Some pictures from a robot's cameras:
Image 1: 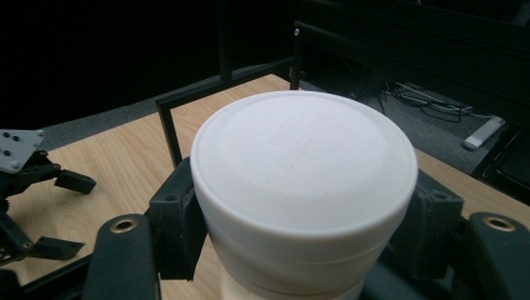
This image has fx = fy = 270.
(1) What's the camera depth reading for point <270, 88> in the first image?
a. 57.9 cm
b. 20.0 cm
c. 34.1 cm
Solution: a
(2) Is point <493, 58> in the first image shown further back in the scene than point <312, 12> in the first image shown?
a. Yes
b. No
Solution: b
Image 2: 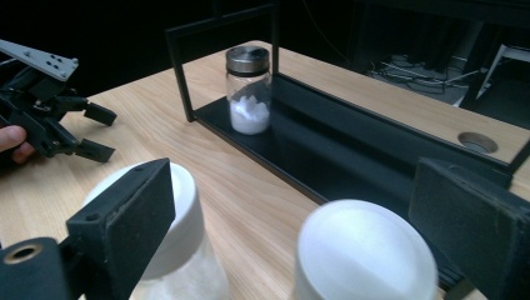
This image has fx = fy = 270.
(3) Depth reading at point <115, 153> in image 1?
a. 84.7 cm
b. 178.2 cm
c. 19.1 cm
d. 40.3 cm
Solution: d
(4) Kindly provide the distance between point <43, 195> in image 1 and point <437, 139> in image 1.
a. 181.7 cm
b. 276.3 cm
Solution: a
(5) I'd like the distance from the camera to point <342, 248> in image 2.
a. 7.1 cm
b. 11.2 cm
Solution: b
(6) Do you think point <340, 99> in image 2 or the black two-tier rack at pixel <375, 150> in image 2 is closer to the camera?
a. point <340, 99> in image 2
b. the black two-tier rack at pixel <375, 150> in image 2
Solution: b
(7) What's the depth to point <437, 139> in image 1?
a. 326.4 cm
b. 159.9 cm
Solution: b
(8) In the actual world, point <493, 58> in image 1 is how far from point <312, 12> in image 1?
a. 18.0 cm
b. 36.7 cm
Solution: a
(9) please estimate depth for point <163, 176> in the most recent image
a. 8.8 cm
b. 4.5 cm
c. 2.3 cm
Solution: a
